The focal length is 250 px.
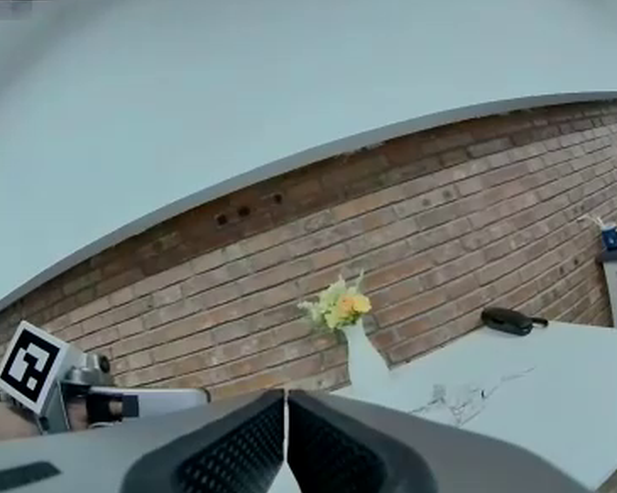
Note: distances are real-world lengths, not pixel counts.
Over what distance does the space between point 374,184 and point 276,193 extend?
0.312 meters

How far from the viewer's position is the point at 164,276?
2.489 ft

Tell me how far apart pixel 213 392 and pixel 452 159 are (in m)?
1.105

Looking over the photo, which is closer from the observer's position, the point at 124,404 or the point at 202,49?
the point at 124,404

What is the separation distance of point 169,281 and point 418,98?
3.176 ft

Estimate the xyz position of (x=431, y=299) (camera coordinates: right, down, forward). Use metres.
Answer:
(0.381, 0.161, 0.742)

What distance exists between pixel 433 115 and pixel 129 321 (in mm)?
1192

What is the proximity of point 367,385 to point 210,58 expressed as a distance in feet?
3.648

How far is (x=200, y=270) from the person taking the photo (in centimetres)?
76.1

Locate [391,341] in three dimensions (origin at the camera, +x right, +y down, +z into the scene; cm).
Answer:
(25.1, 28.4, 72.5)

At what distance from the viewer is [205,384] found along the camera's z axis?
704 millimetres

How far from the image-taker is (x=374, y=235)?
2.538 ft

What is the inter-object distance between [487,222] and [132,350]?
1.284m

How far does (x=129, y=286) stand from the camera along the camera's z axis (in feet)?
2.473

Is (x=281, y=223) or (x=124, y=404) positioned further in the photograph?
(x=281, y=223)

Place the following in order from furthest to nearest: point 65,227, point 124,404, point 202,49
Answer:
point 202,49 → point 65,227 → point 124,404

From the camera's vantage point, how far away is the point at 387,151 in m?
0.815

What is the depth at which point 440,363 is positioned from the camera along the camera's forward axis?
0.625m

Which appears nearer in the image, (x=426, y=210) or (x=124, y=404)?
(x=124, y=404)

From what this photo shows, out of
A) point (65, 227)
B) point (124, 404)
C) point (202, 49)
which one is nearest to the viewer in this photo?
point (124, 404)

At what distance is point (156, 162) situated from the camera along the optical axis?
670mm

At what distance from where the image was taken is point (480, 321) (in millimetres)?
727

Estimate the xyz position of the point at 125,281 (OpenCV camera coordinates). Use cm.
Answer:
(-63.0, 11.5, 75.7)
